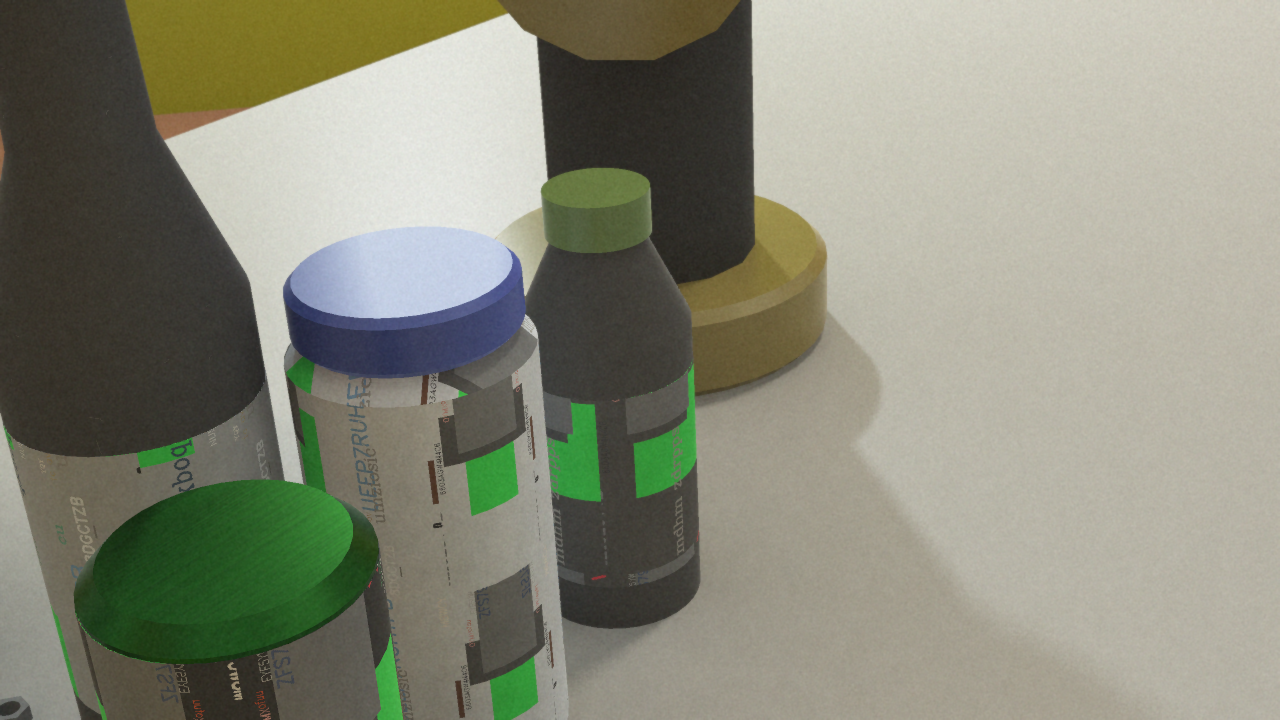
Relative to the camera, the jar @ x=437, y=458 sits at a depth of 0.365 meters.
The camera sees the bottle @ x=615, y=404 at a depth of 0.441 meters.
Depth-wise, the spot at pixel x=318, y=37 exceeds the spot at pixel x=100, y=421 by 2.603 meters.
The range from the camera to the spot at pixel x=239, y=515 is 0.292 meters.
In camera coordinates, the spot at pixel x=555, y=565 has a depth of 0.411 meters.
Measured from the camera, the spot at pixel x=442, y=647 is 0.388 meters away.
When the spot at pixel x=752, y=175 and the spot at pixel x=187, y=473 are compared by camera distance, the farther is the spot at pixel x=752, y=175.
